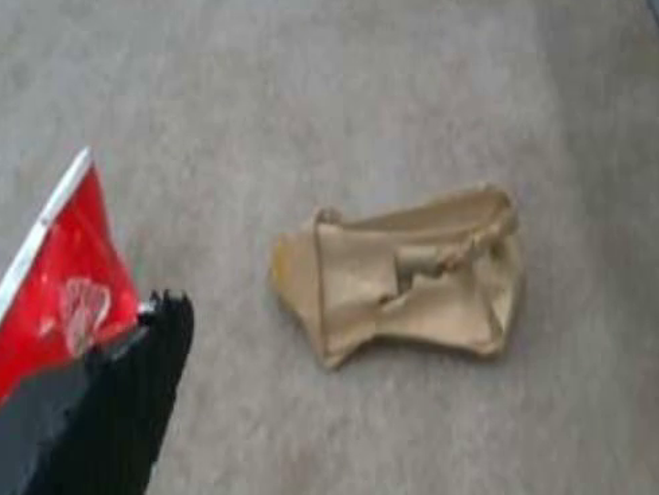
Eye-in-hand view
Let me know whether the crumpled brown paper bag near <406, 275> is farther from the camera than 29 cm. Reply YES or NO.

YES

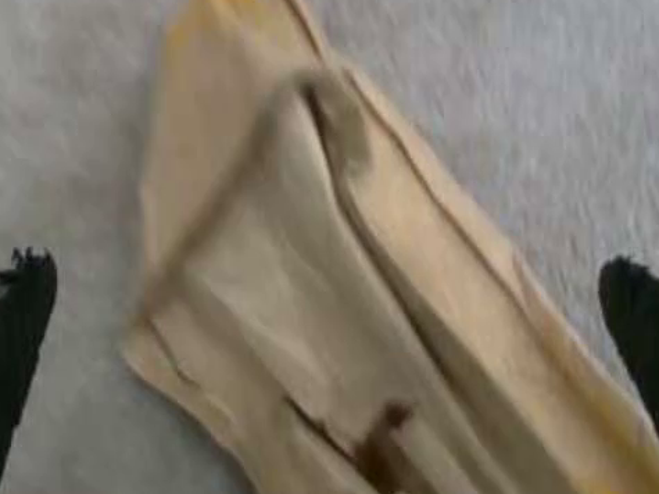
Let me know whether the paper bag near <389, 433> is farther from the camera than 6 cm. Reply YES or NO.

YES

